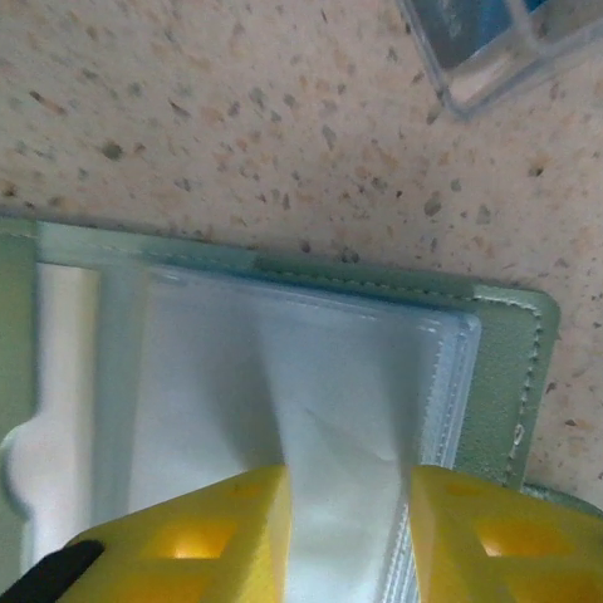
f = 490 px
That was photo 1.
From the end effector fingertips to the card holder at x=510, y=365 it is 4.0 cm.
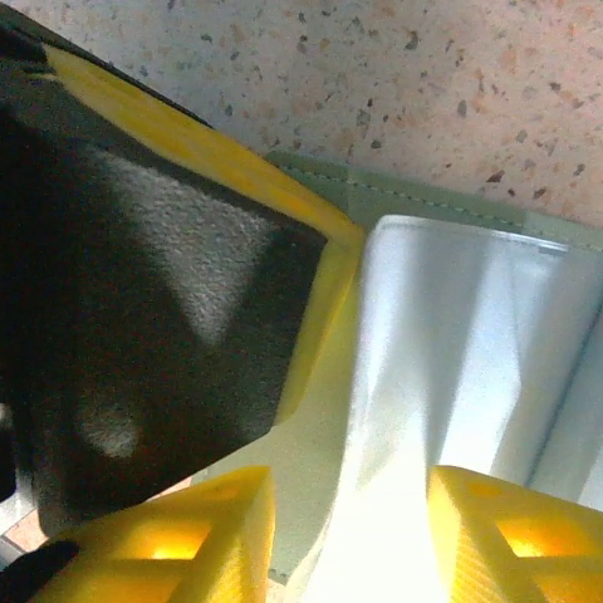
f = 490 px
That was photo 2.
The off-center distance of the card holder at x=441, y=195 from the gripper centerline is 1.9 cm right.
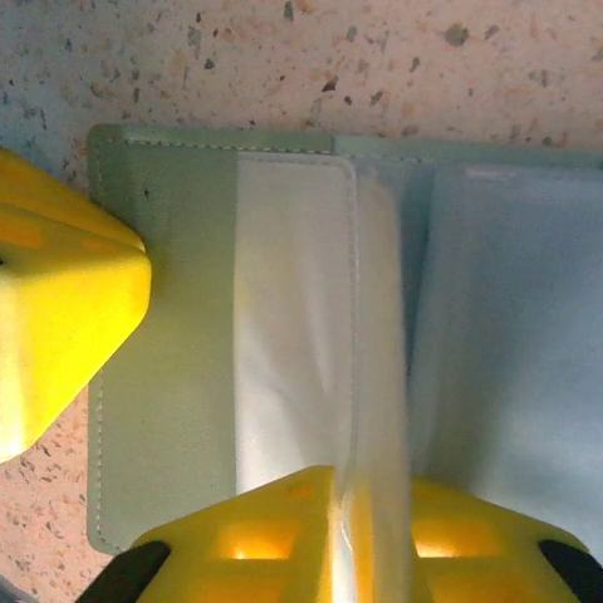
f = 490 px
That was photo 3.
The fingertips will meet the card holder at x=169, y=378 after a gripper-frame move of 4.2 cm left, 0.6 cm up and 2.7 cm forward.
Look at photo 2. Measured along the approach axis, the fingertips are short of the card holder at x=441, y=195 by 3.6 cm.
